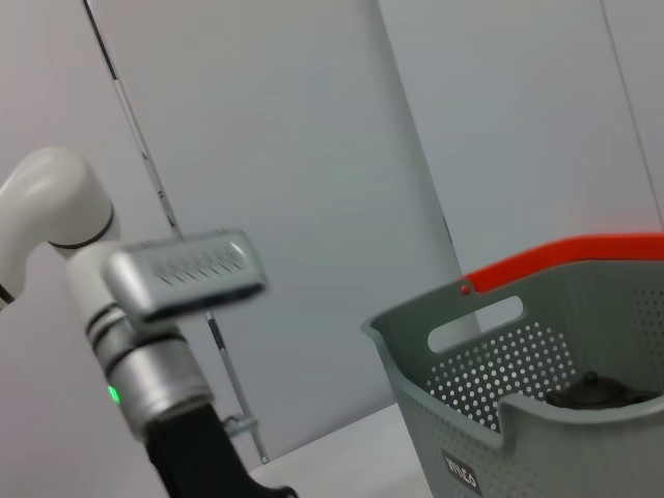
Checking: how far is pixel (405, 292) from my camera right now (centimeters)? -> Approx. 90.5 cm
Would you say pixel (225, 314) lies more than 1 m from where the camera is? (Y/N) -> N
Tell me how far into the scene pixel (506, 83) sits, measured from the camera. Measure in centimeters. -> Approx. 69.4 cm
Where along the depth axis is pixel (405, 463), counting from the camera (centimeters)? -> Approx. 70.8 cm
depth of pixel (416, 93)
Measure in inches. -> Approx. 34.0 in
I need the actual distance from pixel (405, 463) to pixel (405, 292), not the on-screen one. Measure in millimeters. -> Approx. 267 mm
